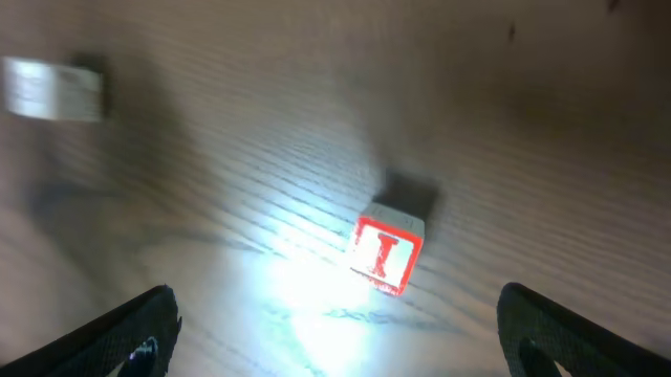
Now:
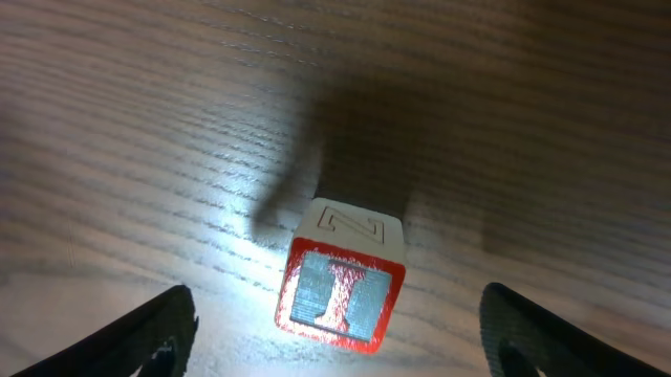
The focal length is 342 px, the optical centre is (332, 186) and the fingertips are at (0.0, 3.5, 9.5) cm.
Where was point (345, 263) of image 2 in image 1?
[387, 235]
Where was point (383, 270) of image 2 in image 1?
[408, 241]
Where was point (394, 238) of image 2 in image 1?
[418, 226]
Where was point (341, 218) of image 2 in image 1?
[386, 212]
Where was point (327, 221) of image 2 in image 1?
[378, 212]
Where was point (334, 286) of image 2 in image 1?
[380, 250]
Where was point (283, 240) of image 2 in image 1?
[348, 229]
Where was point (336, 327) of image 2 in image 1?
[378, 275]
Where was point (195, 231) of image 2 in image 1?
[289, 218]
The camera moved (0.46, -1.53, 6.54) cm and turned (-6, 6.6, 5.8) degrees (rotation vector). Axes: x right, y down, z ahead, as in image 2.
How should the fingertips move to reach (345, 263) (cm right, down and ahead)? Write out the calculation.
Match in image 1: (387, 235)
Lens distortion: small
With the camera's turn undone = (387, 235) rotated by (6, -6.6, -5.8) degrees = (350, 195)
Shift in y = 195 − 263 = -68 px
Pixels from centre = 195 − 186 = 9 px
Depth = (focal length × move down − pixels from centre × move ahead) / shift = (342 × (-1.53) − 9 × 6.54) / (-68) = (-523.26 − 58.86) / (-68) = -582.12 / (-68) = 8.6 cm
Right of the camera = (x − centre x) × depth / focal length = (345 − 332) × 8.6 / 342 = 0.3 cm
Down from the camera = (y − centre y) × depth / focal length = (263 − 186) × 8.6 / 342 = 1.9 cm
Offset = (right, down, depth) − fingertips = (0.3, 1.9, 8.6) − (0.0, 3.5, 9.5) = (0.3, -1.6, -0.9) cm
Would closing now pinch that exact spot? no
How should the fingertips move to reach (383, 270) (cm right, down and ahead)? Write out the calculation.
Match in image 1: (408, 241)
Lens distortion: small
With the camera's turn undone = (408, 241) rotated by (6, -6.6, -5.8) degrees = (370, 198)
Shift in y = 198 − 270 = -72 px
Pixels from centre = 198 − 186 = 12 px
Depth = (focal length × move down − pixels from centre × move ahead) / shift = (342 × (-1.53) − 12 × 6.54) / (-72) = (-523.26 − 78.48) / (-72) = -601.74 / (-72) = 8.4 cm
Right of the camera = (x − centre x) × depth / focal length = (383 − 332) × 8.4 / 342 = 1.3 cm
Down from the camera = (y − centre y) × depth / focal length = (270 − 186) × 8.4 / 342 = 2.1 cm
Offset = (right, down, depth) − fingertips = (1.3, 2.1, 8.4) − (0.0, 3.5, 9.5) = (1.3, -1.4, -1.1) cm
Would closing now pinch that exact spot? maybe
